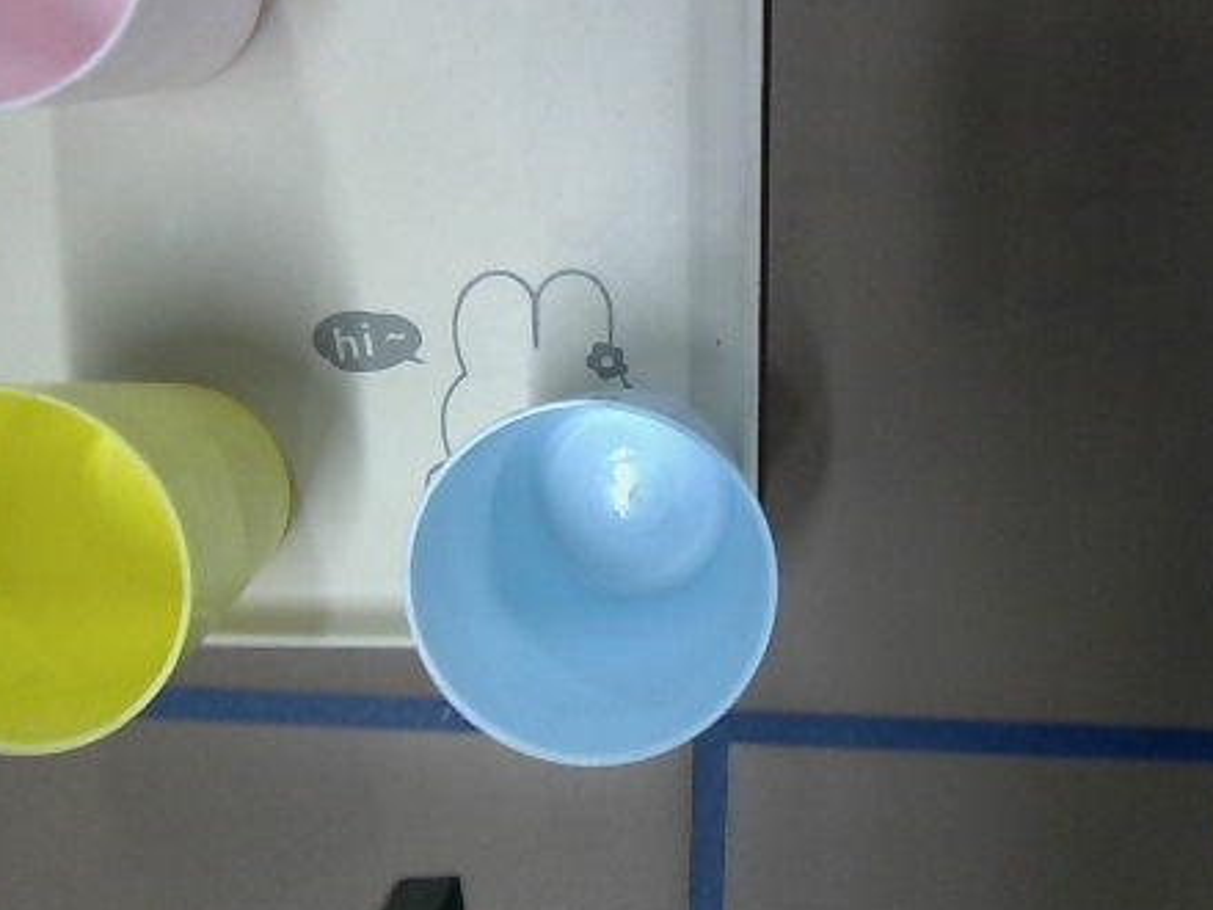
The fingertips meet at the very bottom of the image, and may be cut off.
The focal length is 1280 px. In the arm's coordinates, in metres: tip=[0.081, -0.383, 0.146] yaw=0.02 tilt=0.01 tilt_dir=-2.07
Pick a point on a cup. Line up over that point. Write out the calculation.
Cup: at (73, 530)
Spot straight below the gripper: (823, 563)
Error right in the picture ~ -0.186 m
Error up in the picture ~ 0.020 m
Picture right, in the arm's axes = (cos(yaw), sin(yaw)) = (cos(0.02), sin(0.02)) = (1.000, 0.020)
Picture up, in the arm's axes = (-sin(yaw), cos(yaw)) = (-0.020, 1.000)
Move = error right * picture right + error up * picture up = -0.186 * (1.000, 0.020) + 0.020 * (-0.020, 1.000) = (-0.186, 0.016) m
New position = tip + move = (0.081, -0.383) + (-0.186, 0.016) = (-0.105, -0.367) m
Distance to move = sqrt((-0.186)**2 + 0.016**2) = 0.187 m
Lined up already (within 0.02 m)? 0.187 >= 0.02, so no
